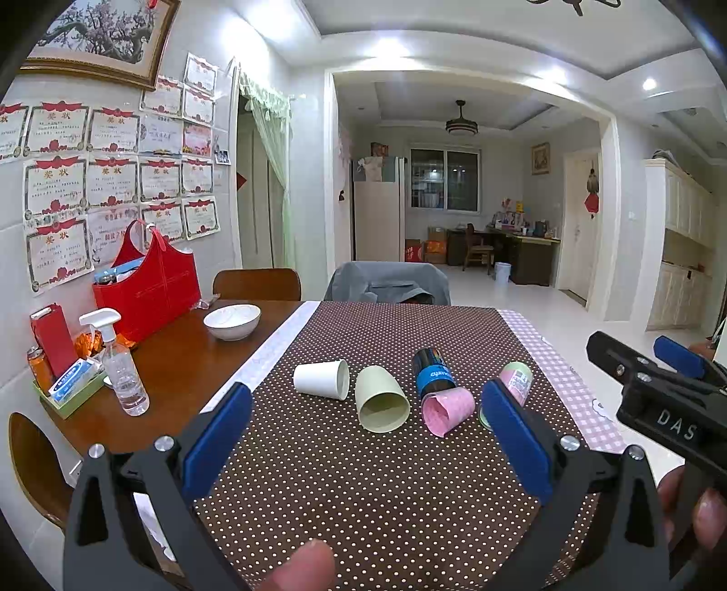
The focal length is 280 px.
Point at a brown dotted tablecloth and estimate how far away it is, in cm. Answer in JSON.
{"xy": [364, 478], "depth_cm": 32.3}
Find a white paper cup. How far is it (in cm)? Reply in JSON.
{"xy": [321, 380], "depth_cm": 46.4}
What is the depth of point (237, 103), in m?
1.325
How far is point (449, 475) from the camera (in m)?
0.319
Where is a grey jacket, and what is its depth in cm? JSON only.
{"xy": [386, 282], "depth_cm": 116.9}
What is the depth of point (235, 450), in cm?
35.1
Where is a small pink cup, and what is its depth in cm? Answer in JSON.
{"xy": [448, 410], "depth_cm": 38.0}
